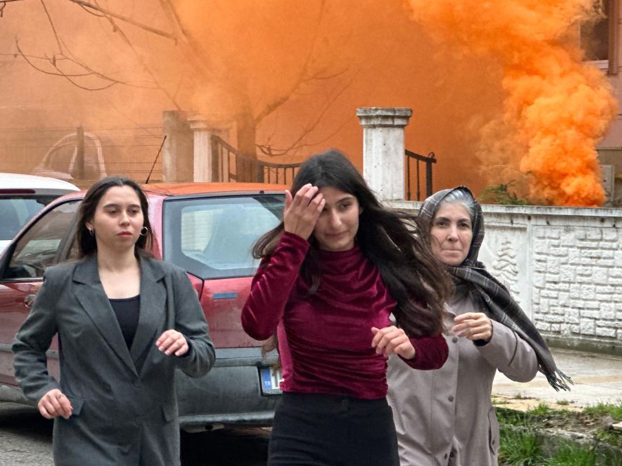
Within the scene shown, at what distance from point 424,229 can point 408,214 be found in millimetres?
119

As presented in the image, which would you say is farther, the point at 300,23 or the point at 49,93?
the point at 49,93

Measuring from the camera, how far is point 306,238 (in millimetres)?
3983

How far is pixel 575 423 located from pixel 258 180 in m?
11.4

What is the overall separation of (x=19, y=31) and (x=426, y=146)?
33.4 feet

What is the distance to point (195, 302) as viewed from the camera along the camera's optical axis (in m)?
4.87

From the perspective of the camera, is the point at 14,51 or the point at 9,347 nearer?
the point at 9,347

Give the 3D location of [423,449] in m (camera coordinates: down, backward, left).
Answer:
(0.65, -4.63, -0.34)

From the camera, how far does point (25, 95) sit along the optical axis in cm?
3289

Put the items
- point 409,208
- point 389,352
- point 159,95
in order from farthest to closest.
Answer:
point 159,95 → point 409,208 → point 389,352

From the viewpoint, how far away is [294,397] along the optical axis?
13.6ft

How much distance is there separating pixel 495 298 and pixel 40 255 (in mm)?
5284

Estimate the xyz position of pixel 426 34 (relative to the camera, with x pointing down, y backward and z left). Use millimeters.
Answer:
(-2531, -19736, -1470)

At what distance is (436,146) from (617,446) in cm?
1292

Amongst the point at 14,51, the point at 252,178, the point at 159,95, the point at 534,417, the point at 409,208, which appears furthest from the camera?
the point at 14,51

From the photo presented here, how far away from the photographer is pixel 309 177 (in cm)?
406

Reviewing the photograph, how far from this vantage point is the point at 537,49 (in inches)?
672

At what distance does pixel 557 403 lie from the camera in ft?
31.4

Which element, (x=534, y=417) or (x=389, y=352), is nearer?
(x=389, y=352)

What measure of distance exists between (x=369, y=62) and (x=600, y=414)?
1253 centimetres

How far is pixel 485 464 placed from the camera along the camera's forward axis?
4.76 m

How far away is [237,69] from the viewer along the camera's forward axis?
20.9m

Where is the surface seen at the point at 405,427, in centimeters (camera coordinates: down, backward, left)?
(58, -462, -28)
